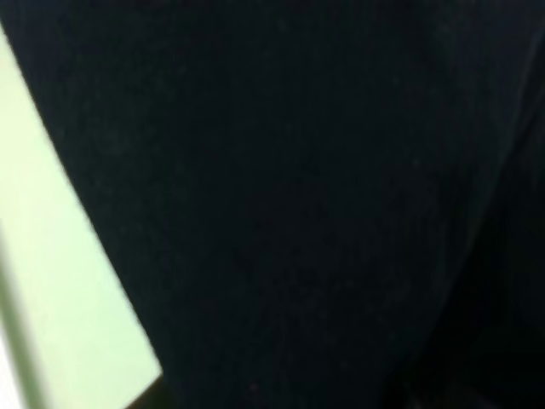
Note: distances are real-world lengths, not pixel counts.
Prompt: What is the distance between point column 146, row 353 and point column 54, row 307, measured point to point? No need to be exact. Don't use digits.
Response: fifty-nine millimetres

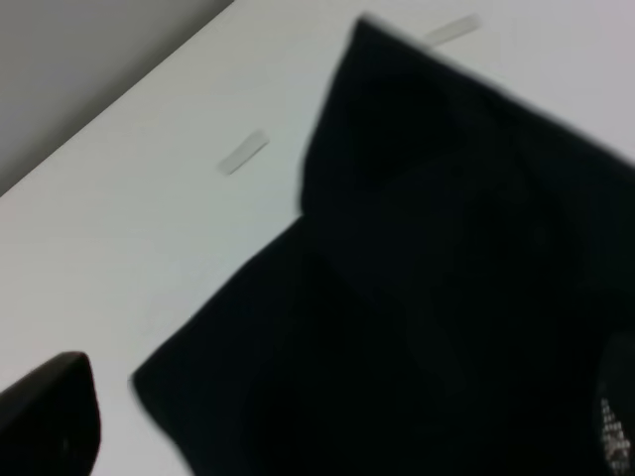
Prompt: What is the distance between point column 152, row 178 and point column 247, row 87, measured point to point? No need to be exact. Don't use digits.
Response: seventy-nine millimetres

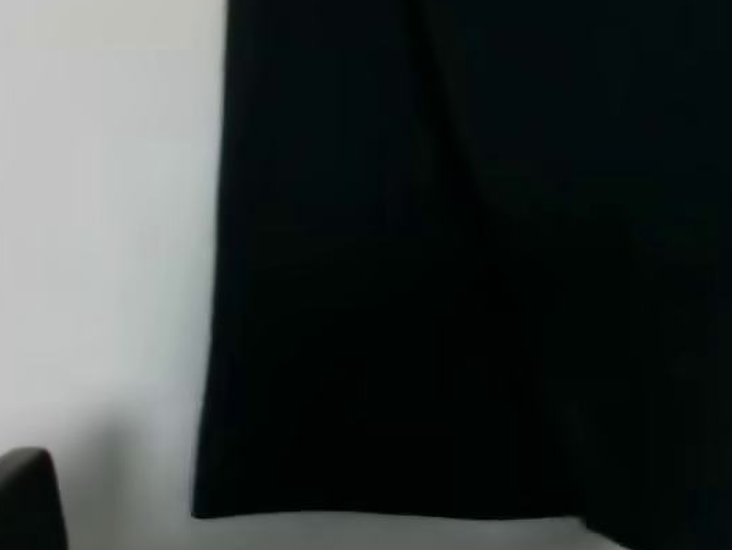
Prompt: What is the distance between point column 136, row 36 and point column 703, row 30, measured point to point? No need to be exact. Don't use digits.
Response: one hundred thirty-six millimetres

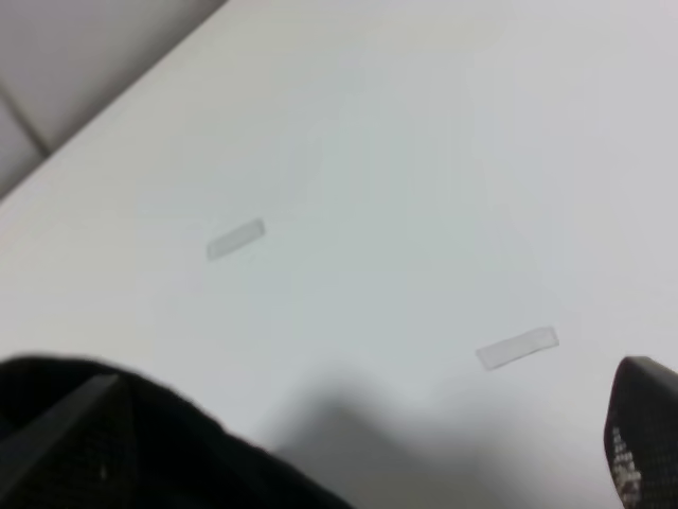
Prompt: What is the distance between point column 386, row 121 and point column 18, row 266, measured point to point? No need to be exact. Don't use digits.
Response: two hundred sixteen millimetres

